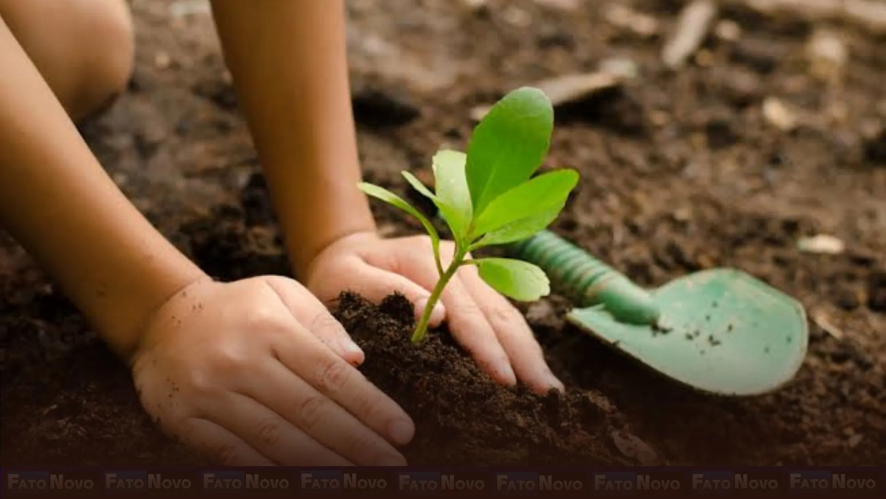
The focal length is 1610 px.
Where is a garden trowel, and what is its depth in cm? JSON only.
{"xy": [681, 319], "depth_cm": 95.5}
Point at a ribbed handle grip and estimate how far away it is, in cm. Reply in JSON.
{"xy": [587, 278], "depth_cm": 95.4}
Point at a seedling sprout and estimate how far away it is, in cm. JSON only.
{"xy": [493, 197], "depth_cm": 77.3}
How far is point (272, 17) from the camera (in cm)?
92.3
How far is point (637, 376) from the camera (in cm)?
93.2
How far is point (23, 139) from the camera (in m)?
0.817
